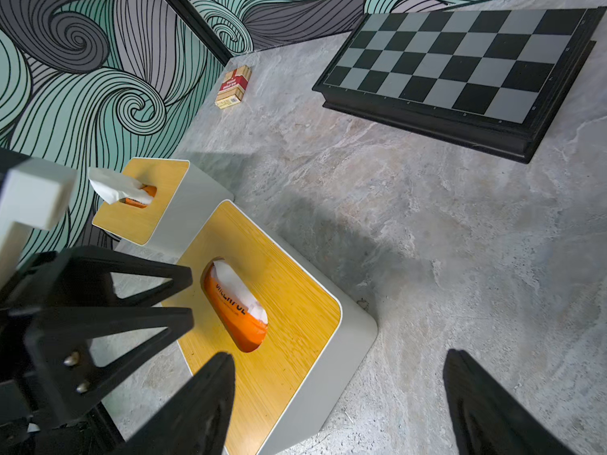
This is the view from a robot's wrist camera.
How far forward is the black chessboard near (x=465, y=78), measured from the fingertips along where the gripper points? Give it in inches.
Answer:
roughly 10.6 in
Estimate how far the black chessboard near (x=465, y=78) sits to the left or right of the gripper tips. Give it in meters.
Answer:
right by 0.142 m
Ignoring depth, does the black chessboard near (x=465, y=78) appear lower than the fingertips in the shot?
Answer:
no
